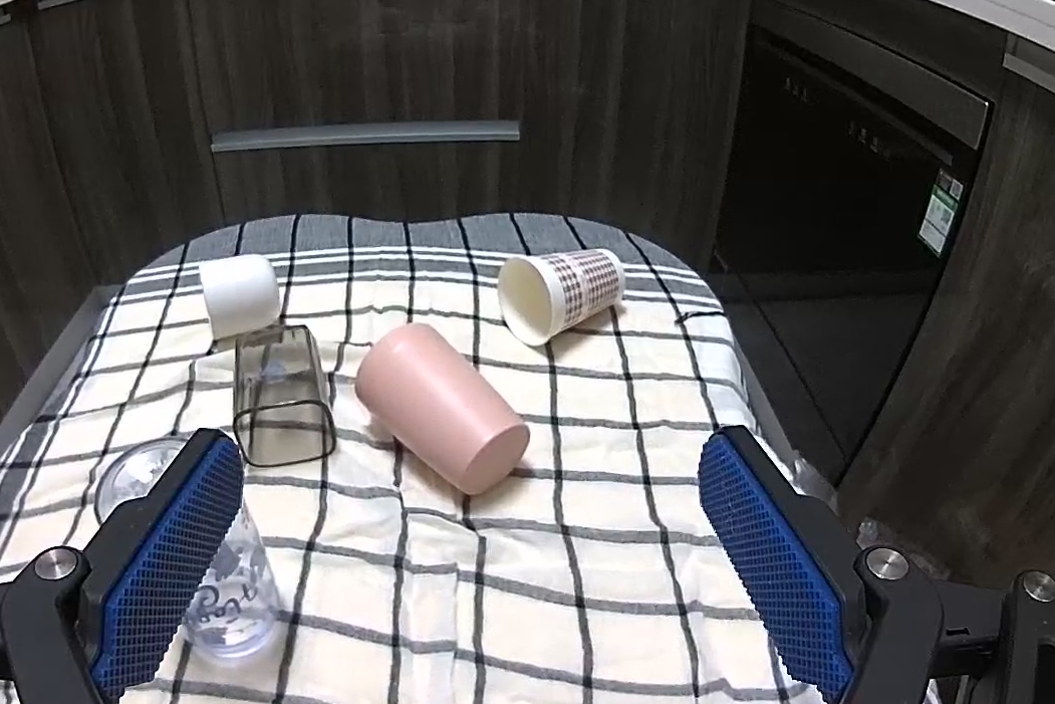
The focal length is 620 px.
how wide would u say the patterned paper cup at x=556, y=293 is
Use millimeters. Around 62 millimeters, I'd say.
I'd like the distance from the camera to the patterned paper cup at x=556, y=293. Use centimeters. 47.5 centimeters, roughly.
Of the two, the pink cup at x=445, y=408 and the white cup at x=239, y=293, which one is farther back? It's the white cup.
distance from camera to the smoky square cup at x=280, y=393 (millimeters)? 388 millimeters, roughly.
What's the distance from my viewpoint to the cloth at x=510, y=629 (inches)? 11.7 inches, roughly.
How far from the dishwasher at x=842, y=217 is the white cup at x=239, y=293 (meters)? Straight line: 0.737 meters.
